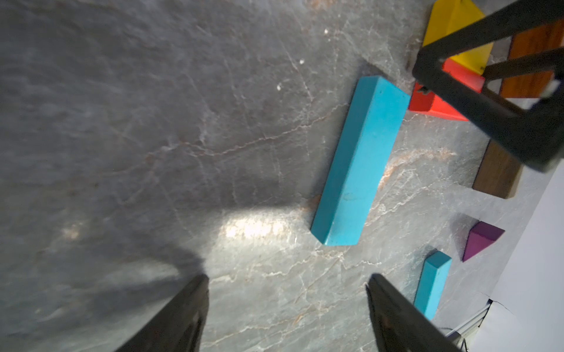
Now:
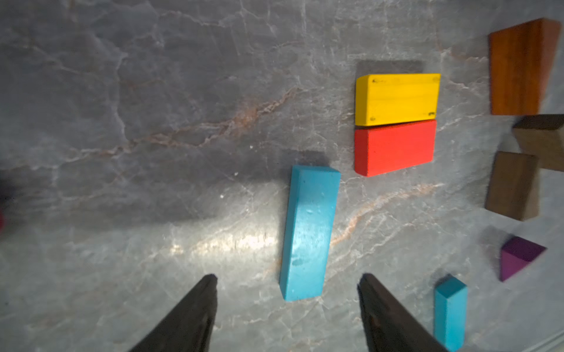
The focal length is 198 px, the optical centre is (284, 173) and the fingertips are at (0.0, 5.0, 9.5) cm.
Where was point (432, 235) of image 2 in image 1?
[437, 205]
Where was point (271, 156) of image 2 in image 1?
[342, 56]
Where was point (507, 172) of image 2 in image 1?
[499, 154]
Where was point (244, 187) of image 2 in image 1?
[305, 86]
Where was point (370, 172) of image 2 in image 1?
[430, 109]
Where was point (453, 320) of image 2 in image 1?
[435, 291]
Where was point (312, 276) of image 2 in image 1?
[356, 219]
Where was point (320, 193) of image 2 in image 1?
[389, 114]
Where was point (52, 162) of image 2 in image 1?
out of view
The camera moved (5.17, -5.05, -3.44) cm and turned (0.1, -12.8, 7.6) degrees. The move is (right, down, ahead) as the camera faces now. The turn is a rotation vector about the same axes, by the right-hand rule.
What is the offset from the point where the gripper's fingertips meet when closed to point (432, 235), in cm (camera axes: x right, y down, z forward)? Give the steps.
In image 1: (437, 205)
Lens distortion: small
With the camera's turn undone = (437, 205) rotated by (-0.1, 12.8, -7.6) degrees = (528, 184)
Parallax in x = 528 - 432 = 96 px
Pixels from centre = 528 - 284 = 244 px
Depth = (focal length * move right - pixels from centre * move ahead) / parallax = (198 * 5.17 - 244 * (-3.44)) / 96 = (1023.66 - (-839.36)) / 96 = 1863.02 / 96 = 19.4 cm
Right of the camera: about 14.5 cm
Down from the camera: about 5.7 cm
From the fingertips = (right, down, depth) - fingertips = (14.5, 5.7, 19.4) - (0.0, 5.0, 9.5) = (14.5, 0.7, 9.9) cm
Is that point where the fingertips would close? no
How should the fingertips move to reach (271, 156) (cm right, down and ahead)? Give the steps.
In image 1: (342, 56)
Lens distortion: small
With the camera's turn undone = (342, 56) rotated by (-0.1, 12.8, -7.6) degrees = (376, 36)
Parallax in y = 36 - 156 = -120 px
Pixels from centre = 36 - 173 = -137 px
Depth = (focal length * move down - pixels from centre * move ahead) / parallax = (198 * (-5.05) - (-137) * (-3.44)) / (-120) = (-999.9 - 471.28) / (-120) = -1471.18 / (-120) = 12.3 cm
Right of the camera = (x - centre x) * depth / focal length = (271 - 284) * 12.3 / 198 = -0.8 cm
Down from the camera = (y - centre y) * depth / focal length = (156 - 173) * 12.3 / 198 = -1.1 cm
From the fingertips = (right, down, depth) - fingertips = (-0.8, -1.1, 12.3) - (0.0, 5.0, 9.5) = (-0.8, -6.1, 2.8) cm
Is that point where the fingertips would close? no
